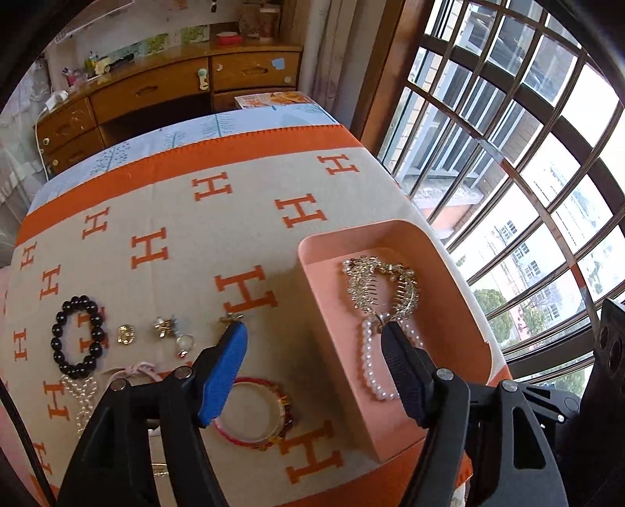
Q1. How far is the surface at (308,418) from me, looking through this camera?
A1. Close to 16.2 cm.

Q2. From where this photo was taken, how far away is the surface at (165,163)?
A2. Its depth is about 28.2 cm.

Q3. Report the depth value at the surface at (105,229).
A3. Roughly 21.6 cm.

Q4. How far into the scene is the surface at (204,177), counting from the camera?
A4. 27.5 cm, roughly.

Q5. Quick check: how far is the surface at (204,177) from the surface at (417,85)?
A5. I'd say 70.4 cm.

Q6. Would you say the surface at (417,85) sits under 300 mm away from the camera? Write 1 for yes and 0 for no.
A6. 0

